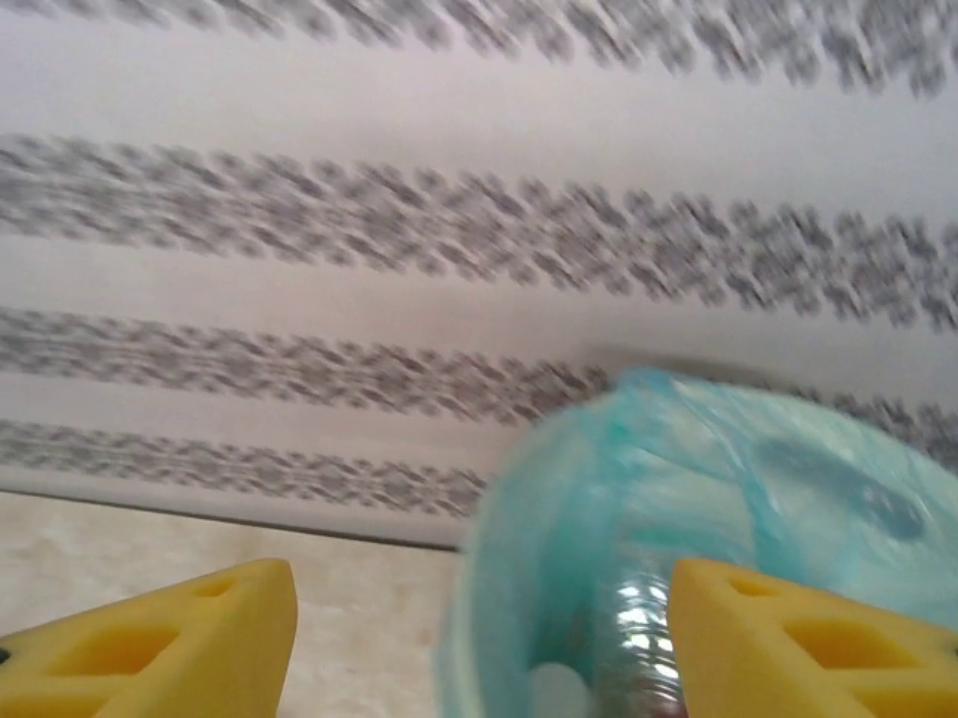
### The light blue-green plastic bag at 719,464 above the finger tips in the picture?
Yes.

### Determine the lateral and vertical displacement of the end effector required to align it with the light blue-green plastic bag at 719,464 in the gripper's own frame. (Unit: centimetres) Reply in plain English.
Aligning the claw with the light blue-green plastic bag at 719,464 in the gripper frame takes 13.6 cm right and 12.2 cm down.

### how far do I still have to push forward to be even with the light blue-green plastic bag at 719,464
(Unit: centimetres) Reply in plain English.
Approximately 20.5 cm.

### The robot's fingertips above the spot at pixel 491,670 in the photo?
Yes.

